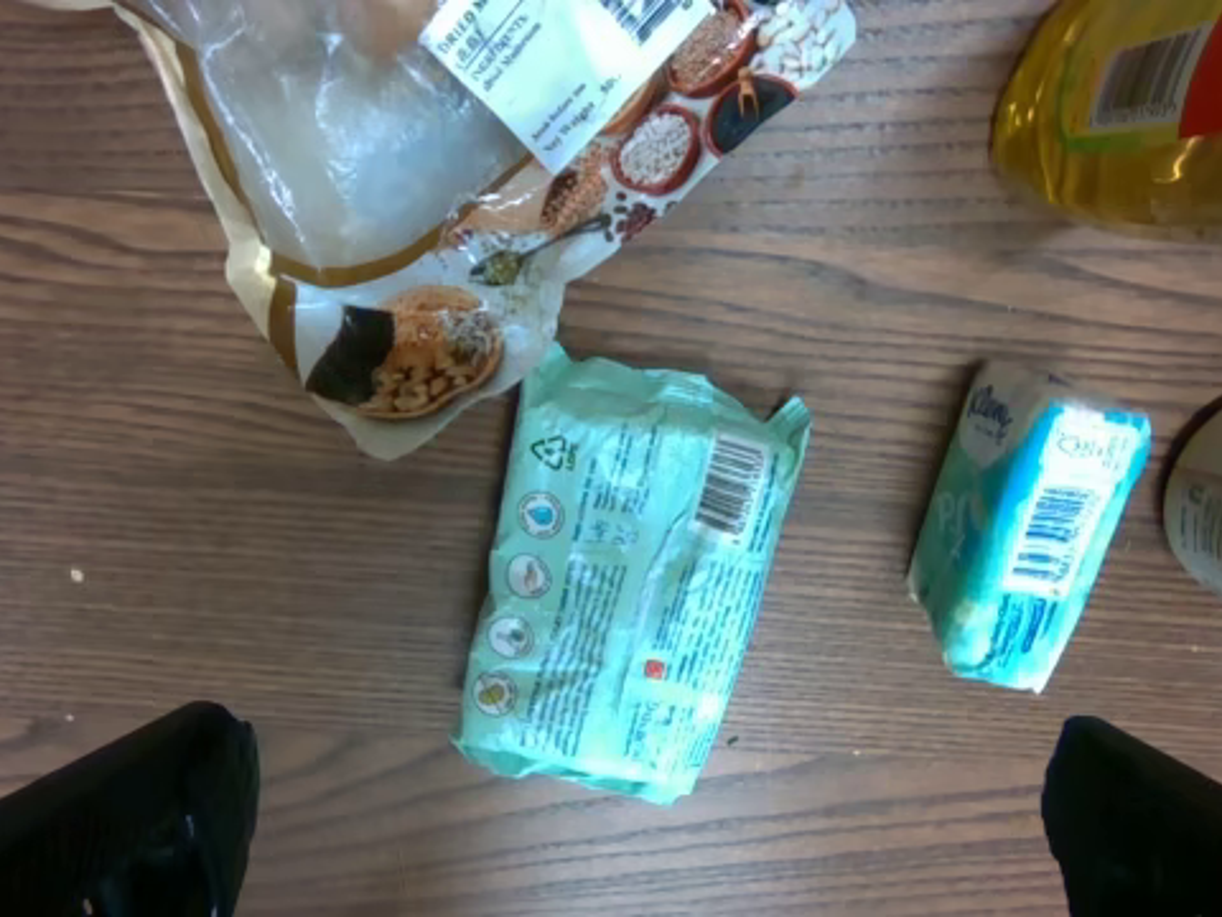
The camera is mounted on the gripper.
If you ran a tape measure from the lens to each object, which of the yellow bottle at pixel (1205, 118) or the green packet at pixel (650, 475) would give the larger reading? The green packet.
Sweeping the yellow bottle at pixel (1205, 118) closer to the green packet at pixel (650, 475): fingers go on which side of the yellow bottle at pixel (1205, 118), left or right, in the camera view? Right.
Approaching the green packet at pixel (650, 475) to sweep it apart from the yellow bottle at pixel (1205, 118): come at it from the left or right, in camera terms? Right.
